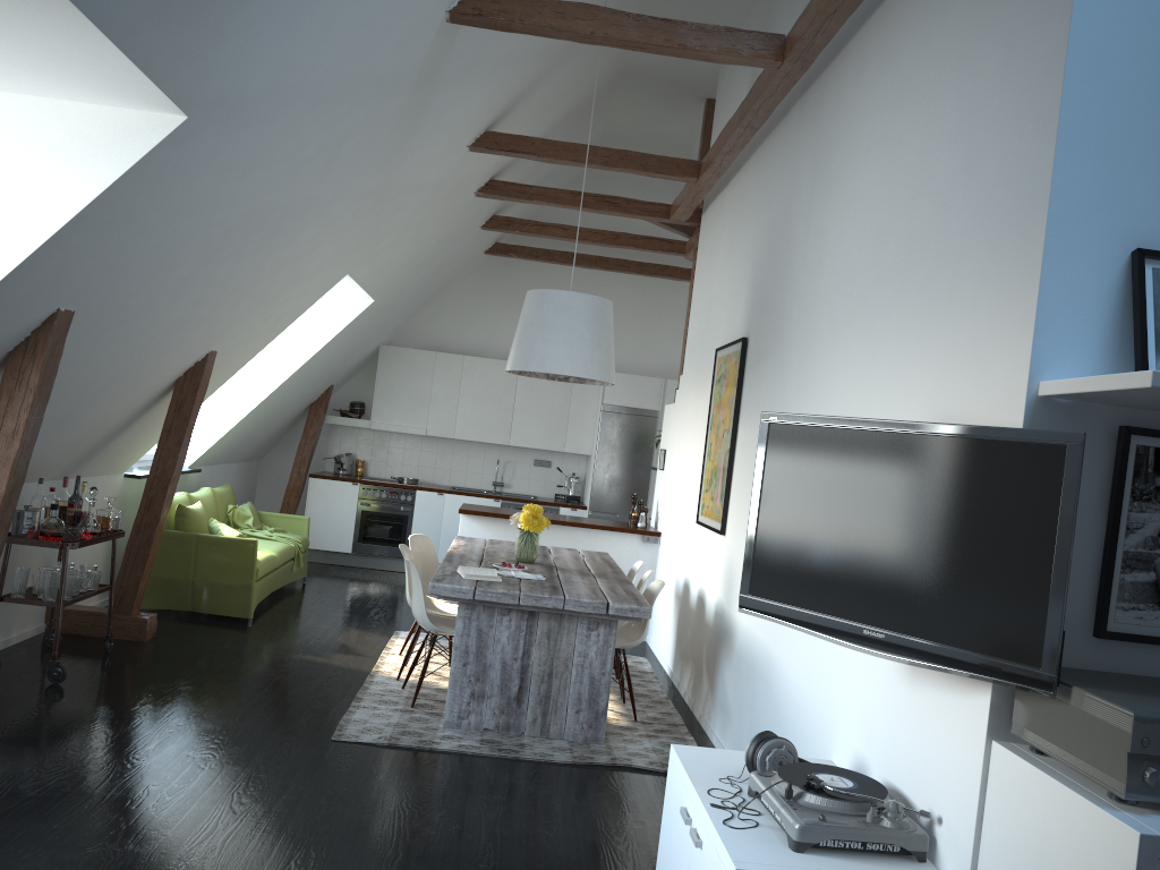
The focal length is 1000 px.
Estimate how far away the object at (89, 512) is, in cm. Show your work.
Edges: (87, 490), (90, 537)
True size ≈ 25.7 cm
Apparent size = √((90 − 87)² + (537 − 490)²) = 47 px
Distance from the camera = focal length × true size ÷ apparent size = 1000 × 25.7 ÷ 47 = 546.8 cm
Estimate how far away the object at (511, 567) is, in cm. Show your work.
Edges: (491, 565), (527, 569)
True size ≈ 21.1 cm
Apparent size = √((527 − 491)² + (569 − 565)²) = 36 px
Distance from the camera = focal length × true size ÷ apparent size = 1000 × 21.1 ÷ 36 = 586.1 cm
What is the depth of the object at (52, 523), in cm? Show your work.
Edges: (56, 500), (46, 540)
True size ≈ 21.3 cm
Apparent size = √((56 − 46)² + (540 − 500)²) = 41 px
Distance from the camera = focal length × true size ÷ apparent size = 1000 × 21.3 ÷ 41 = 519.5 cm
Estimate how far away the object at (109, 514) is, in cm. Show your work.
Edges: (108, 497), (107, 532)
True size ≈ 20.3 cm
Apparent size = √((108 − 107)² + (532 − 497)²) = 35 px
Distance from the camera = focal length × true size ÷ apparent size = 1000 × 20.3 ÷ 35 = 580.0 cm
